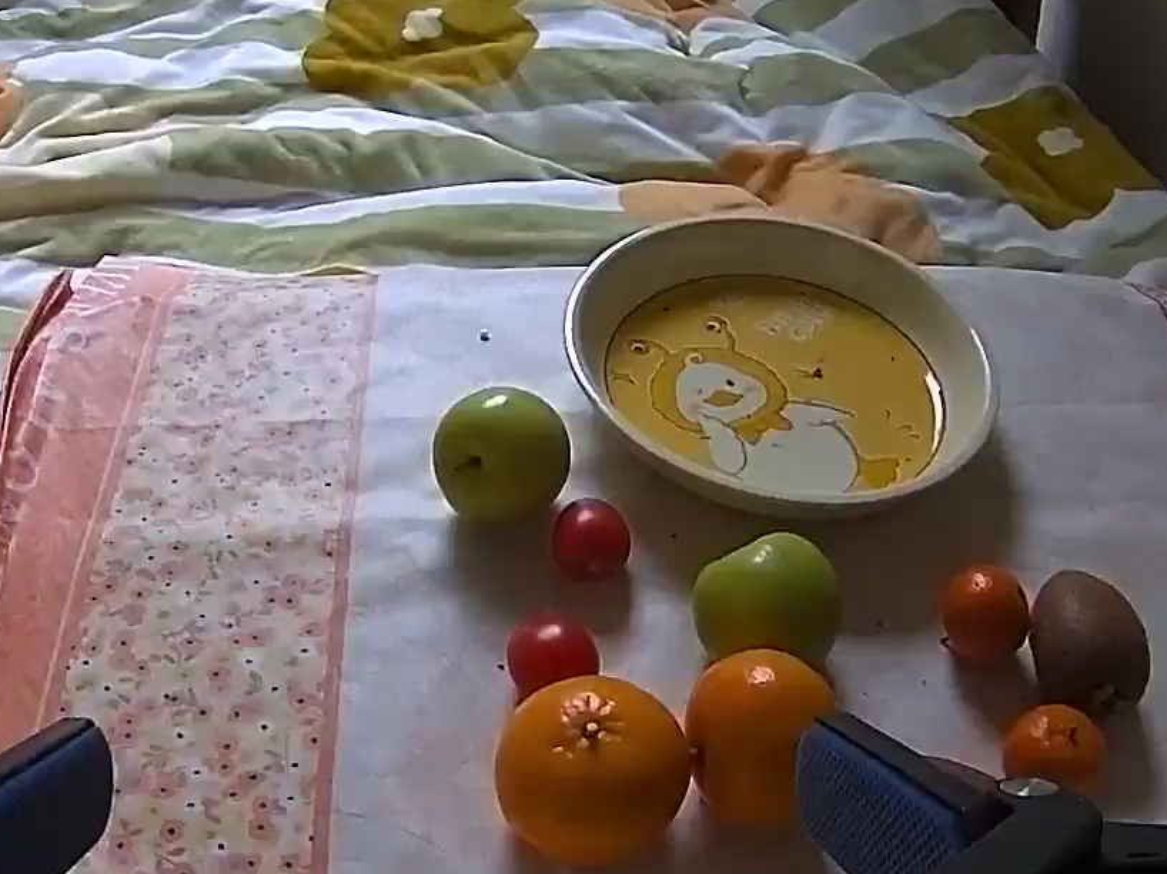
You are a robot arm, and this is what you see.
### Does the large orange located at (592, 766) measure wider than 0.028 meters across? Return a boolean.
True

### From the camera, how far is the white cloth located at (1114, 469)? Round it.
The white cloth located at (1114, 469) is at a depth of 0.44 meters.

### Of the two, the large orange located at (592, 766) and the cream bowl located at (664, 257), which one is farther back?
Checking the large orange located at (592, 766) against the cream bowl located at (664, 257), the farther from the camera turns out to be the cream bowl.

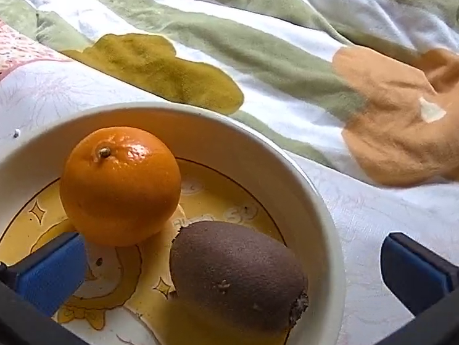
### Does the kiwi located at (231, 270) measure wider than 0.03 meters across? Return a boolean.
True

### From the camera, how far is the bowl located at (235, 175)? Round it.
The bowl located at (235, 175) is at a depth of 0.25 meters.

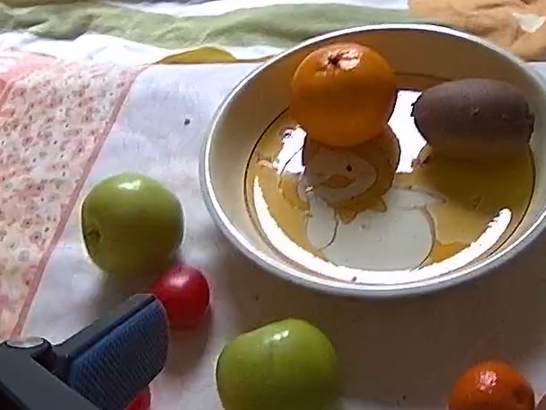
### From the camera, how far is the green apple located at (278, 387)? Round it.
The green apple located at (278, 387) is at a depth of 0.25 meters.

